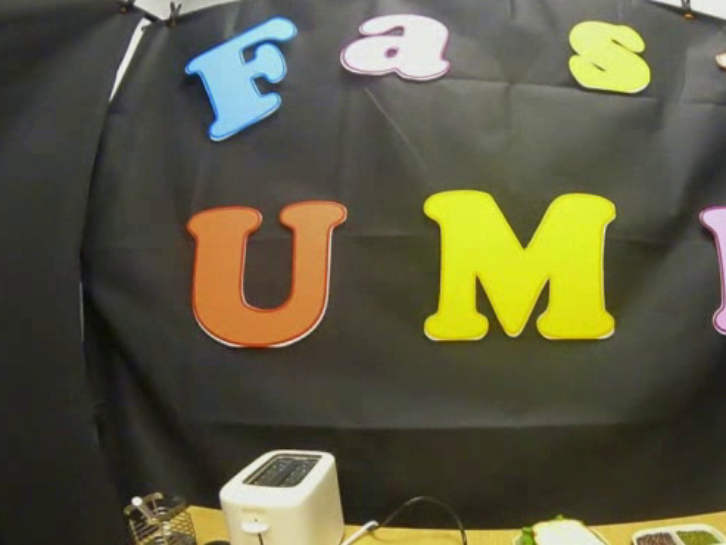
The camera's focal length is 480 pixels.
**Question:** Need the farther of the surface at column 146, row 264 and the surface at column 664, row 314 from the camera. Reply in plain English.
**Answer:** The surface at column 146, row 264, I'd say.

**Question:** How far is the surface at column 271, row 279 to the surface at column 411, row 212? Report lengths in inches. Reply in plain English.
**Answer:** 11.8 in

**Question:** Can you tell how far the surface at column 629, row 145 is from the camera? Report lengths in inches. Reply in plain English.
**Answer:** Maybe 33.8 in.

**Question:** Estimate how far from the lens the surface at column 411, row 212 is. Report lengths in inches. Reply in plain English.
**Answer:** The surface at column 411, row 212 sits about 35.1 in away.

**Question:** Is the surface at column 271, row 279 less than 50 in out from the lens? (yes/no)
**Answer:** yes

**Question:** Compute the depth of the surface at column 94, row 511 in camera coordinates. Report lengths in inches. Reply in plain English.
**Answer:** Looks like 30.4 in.

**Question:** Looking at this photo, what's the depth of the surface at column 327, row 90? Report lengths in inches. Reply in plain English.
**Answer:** Looks like 38.0 in.

